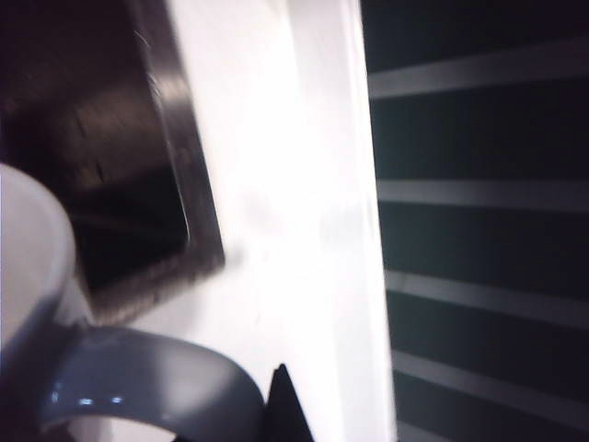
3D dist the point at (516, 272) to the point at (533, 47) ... 0.144m
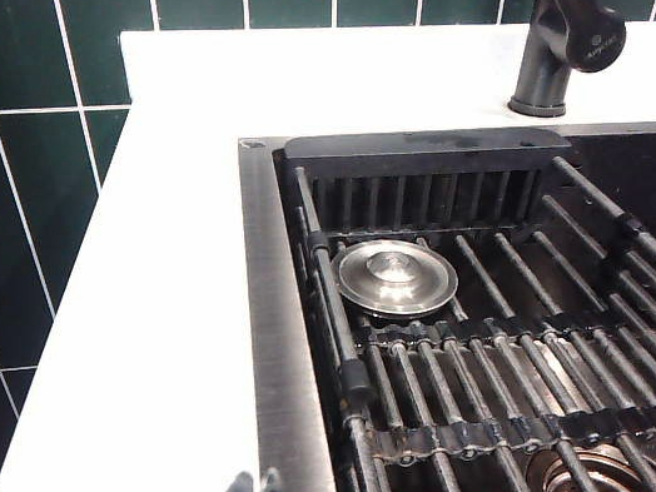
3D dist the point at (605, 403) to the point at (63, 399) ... 0.276m
